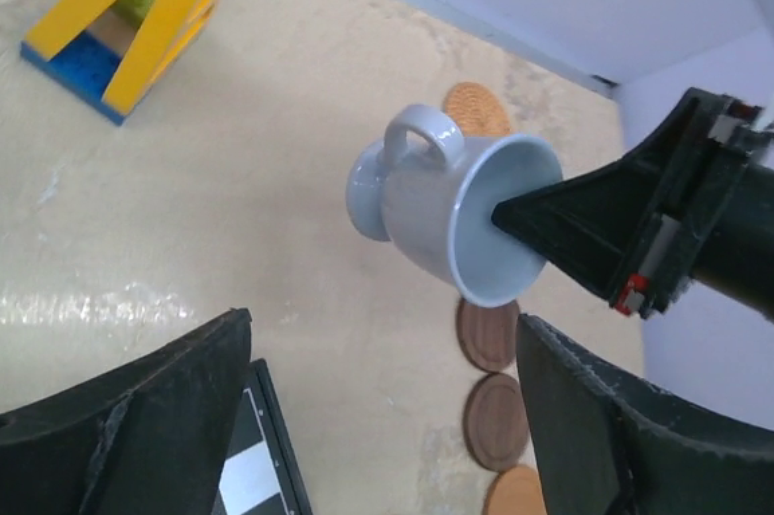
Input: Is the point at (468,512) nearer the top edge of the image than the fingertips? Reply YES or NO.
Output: NO
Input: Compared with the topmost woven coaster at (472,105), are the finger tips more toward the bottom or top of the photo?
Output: bottom
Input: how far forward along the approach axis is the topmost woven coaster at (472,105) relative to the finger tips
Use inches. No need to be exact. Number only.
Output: 15
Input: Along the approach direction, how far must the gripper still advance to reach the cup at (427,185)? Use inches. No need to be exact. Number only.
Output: 4
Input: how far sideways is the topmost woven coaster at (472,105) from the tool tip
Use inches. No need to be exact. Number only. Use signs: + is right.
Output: 3
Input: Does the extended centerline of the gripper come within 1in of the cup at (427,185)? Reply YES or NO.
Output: NO
